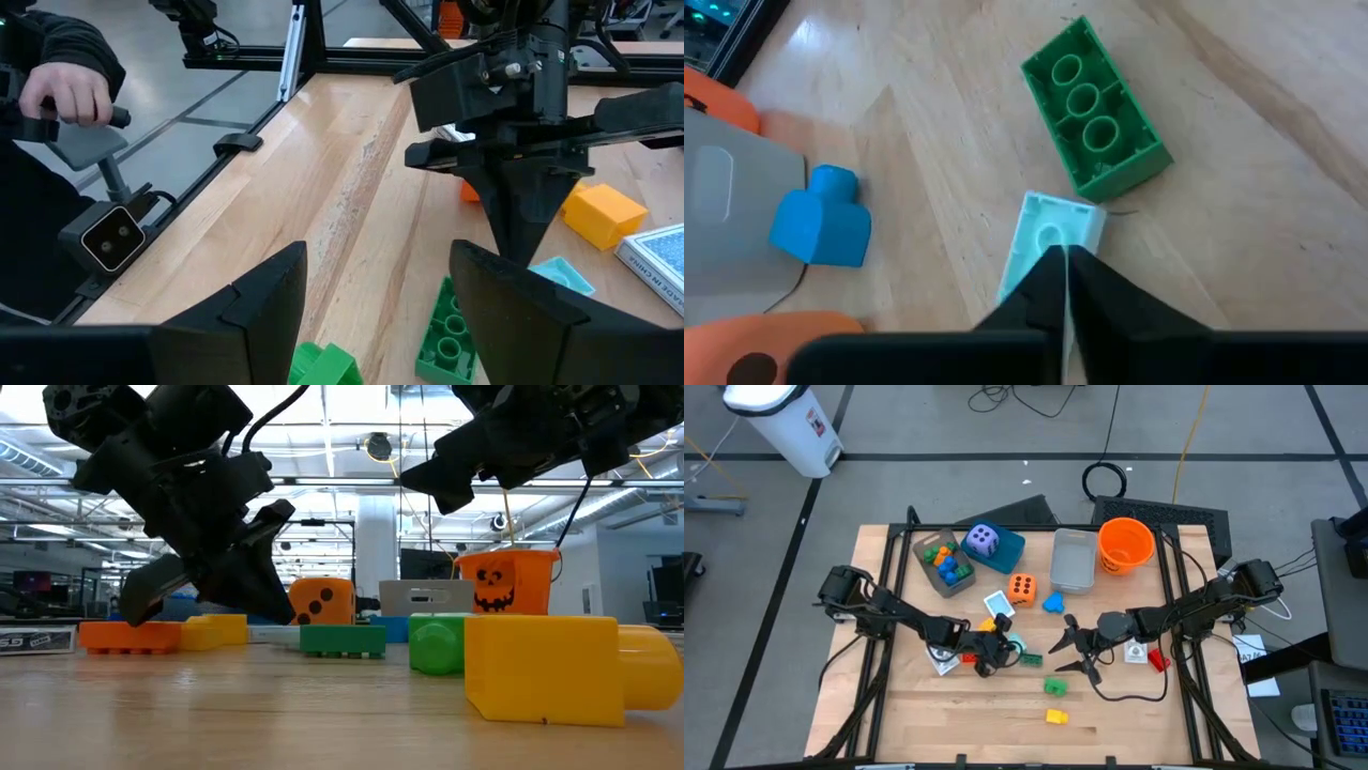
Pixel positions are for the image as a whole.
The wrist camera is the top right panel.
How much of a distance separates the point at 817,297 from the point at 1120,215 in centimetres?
21.5

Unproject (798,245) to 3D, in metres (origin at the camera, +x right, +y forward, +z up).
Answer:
(-0.134, 0.200, -0.029)

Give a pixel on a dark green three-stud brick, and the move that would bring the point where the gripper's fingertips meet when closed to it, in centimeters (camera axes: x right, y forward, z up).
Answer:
(1096, 111), offset (1.3, 1.1, 4.9)

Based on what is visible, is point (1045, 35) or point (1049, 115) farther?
point (1045, 35)

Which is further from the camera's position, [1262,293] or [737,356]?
[737,356]

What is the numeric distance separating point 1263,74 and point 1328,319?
0.250ft

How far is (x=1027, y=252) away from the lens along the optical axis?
0.126 m

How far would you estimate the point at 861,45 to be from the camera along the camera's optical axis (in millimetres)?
284

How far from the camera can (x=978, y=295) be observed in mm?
158

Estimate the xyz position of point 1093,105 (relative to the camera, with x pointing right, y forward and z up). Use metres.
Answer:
(0.024, 0.130, 0.034)

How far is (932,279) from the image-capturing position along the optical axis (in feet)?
0.581

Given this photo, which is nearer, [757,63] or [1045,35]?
[1045,35]

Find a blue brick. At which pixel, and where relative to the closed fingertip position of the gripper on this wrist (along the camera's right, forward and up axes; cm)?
(820, 217), offset (-12.8, 8.5, 0.7)

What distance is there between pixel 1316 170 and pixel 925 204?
171 millimetres

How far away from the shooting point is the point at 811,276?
9.66 inches

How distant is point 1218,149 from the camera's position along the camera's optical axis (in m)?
0.116

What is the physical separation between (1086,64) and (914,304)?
143 millimetres

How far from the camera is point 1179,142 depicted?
0.124 m

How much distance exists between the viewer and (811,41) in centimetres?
34.7
